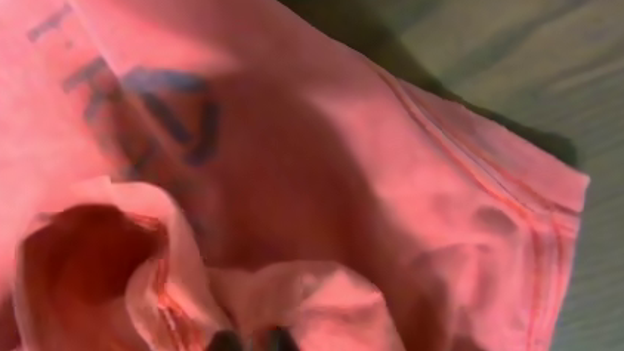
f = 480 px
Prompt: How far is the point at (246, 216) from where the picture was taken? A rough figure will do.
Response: 0.18 m

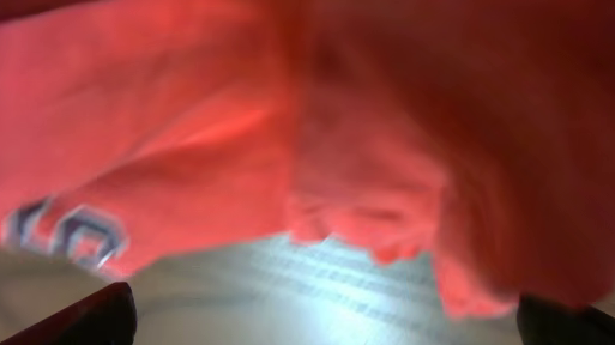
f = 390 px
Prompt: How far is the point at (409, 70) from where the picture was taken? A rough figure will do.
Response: 0.12 m

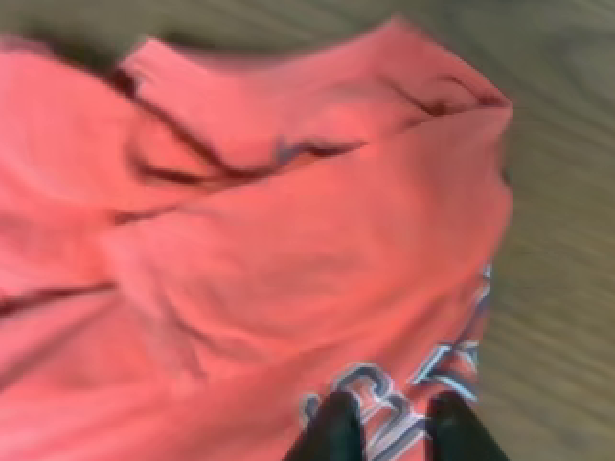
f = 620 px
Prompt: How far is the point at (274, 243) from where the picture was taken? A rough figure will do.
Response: 0.36 m

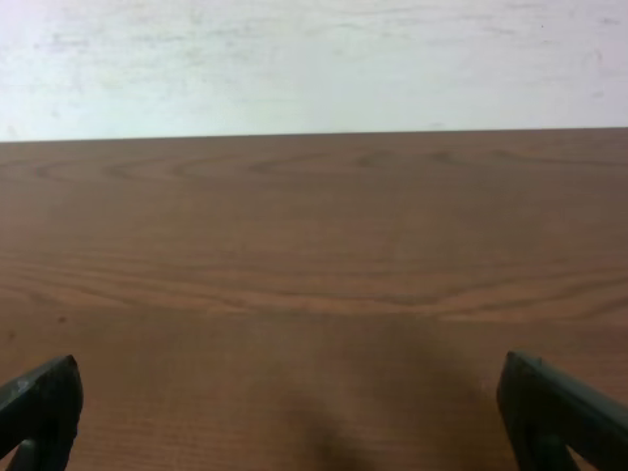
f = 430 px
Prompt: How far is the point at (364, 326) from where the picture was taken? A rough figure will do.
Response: 0.32 m

